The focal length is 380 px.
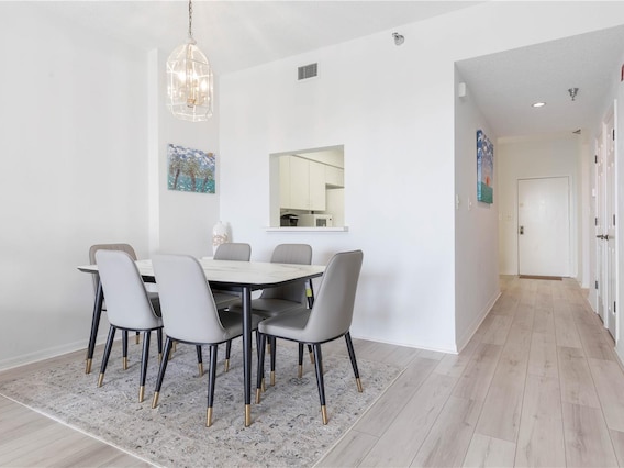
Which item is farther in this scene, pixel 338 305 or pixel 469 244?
pixel 469 244

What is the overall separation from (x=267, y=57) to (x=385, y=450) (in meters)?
3.64

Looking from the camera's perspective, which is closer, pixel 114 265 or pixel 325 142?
pixel 114 265

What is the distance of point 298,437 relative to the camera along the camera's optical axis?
5.93 ft

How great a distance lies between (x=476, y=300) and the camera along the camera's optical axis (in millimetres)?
3840

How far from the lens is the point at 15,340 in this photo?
286cm

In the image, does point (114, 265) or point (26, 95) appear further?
point (26, 95)

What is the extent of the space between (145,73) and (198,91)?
1.64m

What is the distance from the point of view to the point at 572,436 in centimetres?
178

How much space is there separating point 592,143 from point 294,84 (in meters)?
3.84

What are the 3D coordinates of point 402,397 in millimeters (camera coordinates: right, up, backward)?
(533, -958, -2221)

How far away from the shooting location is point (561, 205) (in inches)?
270

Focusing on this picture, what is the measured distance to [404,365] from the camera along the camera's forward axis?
9.04 ft

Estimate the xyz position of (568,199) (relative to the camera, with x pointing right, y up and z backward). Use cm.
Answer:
(465, 63, -681)

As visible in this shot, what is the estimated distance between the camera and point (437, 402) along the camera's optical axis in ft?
7.03

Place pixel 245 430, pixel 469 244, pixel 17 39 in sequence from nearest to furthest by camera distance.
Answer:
pixel 245 430, pixel 17 39, pixel 469 244

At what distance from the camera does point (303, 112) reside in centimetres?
381

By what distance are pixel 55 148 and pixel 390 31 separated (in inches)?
117

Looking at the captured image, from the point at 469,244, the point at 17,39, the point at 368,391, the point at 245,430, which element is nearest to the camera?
the point at 245,430

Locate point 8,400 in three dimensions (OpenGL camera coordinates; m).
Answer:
(-1.78, -0.98, -2.26)

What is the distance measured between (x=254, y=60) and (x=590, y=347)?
13.4 ft

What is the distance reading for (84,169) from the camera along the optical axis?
330cm

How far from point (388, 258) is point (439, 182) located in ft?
2.56
